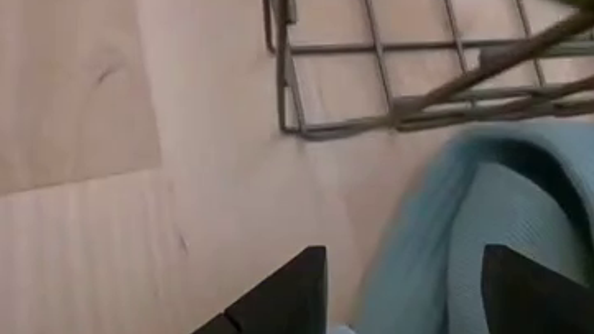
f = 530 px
Moving forward 7.2 cm along where it's aimed, does the hand stay short of the grey-green cloth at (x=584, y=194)?
no
How far left/right must the TCP travel to sit in line with the grey-green cloth? Report lengths in cm.
right by 4.9 cm
Up or down, and how much, to bring the fingers in line with the grey-green cloth in the wrist camera picture? Report lengths in cm.
up by 0.4 cm
